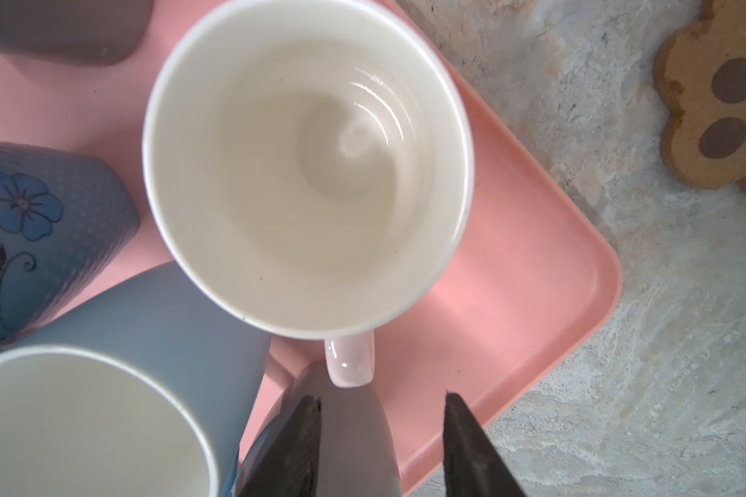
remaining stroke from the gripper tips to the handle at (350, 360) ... 20 mm
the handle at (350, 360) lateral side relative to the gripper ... left
